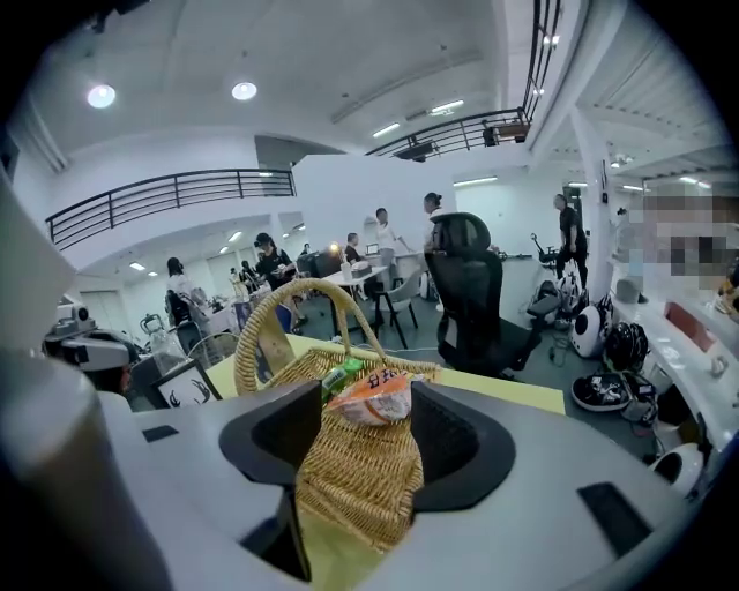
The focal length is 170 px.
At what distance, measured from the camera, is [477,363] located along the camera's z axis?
78.4 centimetres

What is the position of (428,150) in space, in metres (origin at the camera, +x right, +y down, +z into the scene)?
(1.632, -3.831, 3.593)

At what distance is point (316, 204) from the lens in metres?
3.906

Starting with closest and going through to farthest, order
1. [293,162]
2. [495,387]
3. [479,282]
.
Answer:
1. [495,387]
2. [479,282]
3. [293,162]

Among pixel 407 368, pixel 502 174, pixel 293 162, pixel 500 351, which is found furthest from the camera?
pixel 293 162

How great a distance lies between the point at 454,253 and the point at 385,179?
9.882 feet

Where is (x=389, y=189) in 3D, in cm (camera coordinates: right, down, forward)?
(44.0, -200.9, 291.8)

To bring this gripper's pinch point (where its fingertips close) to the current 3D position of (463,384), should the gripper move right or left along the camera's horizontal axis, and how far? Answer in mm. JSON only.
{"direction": "right", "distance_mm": 250}

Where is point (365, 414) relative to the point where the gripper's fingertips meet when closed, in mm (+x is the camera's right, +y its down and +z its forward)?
(7, 50, 32)

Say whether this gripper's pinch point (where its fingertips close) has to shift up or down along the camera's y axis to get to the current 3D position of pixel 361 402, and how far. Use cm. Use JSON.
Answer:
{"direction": "down", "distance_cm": 4.0}

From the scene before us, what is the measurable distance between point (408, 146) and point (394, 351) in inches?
204.72

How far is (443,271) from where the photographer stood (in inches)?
32.56

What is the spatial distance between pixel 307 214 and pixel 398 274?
299.9 cm

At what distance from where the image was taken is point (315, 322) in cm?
287.3

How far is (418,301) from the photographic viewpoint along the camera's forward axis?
2.781 meters

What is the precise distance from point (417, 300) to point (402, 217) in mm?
1510

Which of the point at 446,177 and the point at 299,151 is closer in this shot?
the point at 446,177

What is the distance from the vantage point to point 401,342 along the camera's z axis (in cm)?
184.7

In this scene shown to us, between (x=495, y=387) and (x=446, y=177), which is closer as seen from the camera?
(x=495, y=387)

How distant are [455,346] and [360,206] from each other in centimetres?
329.2

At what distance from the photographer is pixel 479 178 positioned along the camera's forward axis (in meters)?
3.600

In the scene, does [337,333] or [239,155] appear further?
[239,155]

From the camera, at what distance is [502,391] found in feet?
1.046

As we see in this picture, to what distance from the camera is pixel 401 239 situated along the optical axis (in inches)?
119.88

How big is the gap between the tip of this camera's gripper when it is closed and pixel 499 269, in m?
0.659

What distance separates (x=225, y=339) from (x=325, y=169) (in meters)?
4.046

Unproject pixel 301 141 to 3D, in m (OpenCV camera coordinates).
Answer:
(-2.036, -5.015, 4.285)
